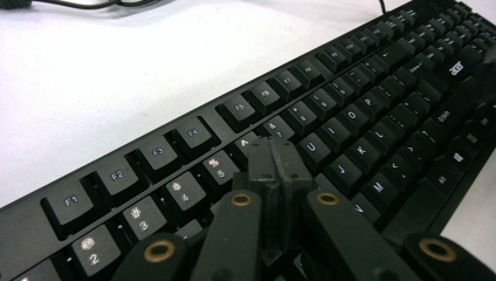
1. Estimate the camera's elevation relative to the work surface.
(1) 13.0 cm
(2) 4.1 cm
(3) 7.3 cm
(1)
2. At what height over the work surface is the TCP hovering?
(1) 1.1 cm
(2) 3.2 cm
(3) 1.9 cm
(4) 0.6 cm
(2)
